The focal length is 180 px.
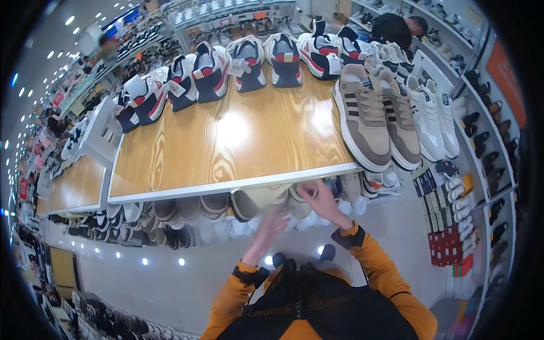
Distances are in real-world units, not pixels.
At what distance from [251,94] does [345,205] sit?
2.822 feet

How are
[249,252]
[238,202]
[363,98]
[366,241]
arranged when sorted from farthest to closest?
[238,202]
[249,252]
[366,241]
[363,98]

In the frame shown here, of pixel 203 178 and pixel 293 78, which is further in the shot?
pixel 293 78

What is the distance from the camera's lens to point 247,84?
44.6 centimetres

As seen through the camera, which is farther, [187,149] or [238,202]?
[238,202]

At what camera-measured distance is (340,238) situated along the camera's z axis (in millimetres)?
420

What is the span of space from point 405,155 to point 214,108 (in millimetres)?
507

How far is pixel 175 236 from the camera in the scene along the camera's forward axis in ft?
3.344

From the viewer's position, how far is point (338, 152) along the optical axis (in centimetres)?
36.4

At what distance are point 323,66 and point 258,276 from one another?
2.056 feet

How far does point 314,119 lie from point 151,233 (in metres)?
1.311

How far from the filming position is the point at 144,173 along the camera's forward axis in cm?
39.9

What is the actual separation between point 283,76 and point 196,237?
1.127 m

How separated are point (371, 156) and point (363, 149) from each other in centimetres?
2.1

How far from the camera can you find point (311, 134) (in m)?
0.391

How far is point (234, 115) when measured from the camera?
439mm

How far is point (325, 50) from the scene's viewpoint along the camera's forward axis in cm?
38.2

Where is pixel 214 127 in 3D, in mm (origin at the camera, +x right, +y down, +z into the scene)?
(-132, -105, 427)

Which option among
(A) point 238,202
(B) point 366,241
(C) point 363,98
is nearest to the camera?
(C) point 363,98

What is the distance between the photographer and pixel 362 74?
0.359 metres

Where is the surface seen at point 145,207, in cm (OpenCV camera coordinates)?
(-56.8, 18.5, 66.3)

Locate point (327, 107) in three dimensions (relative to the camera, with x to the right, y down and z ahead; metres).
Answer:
(0.164, -0.159, 0.422)
